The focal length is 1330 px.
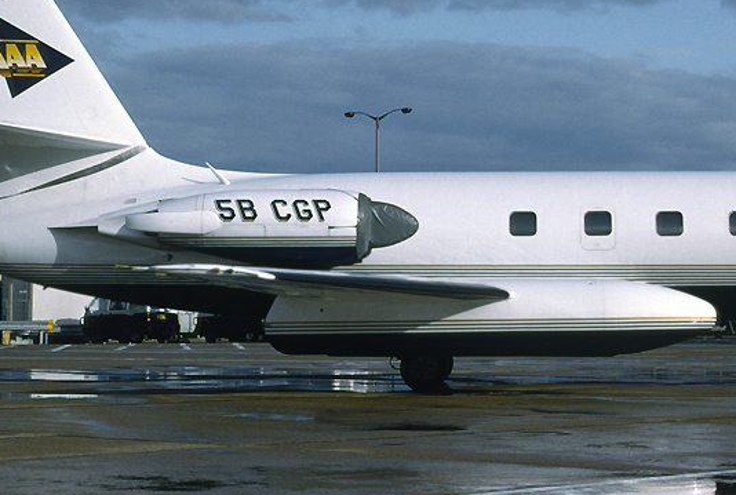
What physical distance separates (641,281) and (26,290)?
4533 centimetres

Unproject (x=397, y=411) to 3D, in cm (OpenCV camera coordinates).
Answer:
(42, 232, 1883)

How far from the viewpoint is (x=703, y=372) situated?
29.5m

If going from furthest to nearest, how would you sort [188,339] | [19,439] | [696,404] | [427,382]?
[188,339]
[427,382]
[696,404]
[19,439]

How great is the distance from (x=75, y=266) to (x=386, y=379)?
269 inches

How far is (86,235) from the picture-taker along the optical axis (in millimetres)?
23602

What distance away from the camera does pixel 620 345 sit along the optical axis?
824 inches

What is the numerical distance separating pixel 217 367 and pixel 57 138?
11510 mm

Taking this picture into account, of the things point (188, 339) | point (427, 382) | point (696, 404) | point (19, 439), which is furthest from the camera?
point (188, 339)

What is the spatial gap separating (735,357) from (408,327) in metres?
20.0

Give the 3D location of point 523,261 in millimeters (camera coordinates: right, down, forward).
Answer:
(2659, 239, 22653)

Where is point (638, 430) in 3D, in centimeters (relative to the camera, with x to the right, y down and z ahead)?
(317, 215, 1537)

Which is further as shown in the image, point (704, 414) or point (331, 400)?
point (331, 400)

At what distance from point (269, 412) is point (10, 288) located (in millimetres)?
45824

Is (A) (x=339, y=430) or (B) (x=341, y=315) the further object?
(B) (x=341, y=315)

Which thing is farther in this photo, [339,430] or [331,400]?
[331,400]

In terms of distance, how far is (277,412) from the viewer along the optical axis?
18728 millimetres

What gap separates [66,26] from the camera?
24.3 meters

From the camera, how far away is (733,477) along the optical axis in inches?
434

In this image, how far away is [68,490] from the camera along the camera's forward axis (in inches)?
430

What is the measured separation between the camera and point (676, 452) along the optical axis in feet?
42.4

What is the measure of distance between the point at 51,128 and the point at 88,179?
1084 mm

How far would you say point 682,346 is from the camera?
166 feet
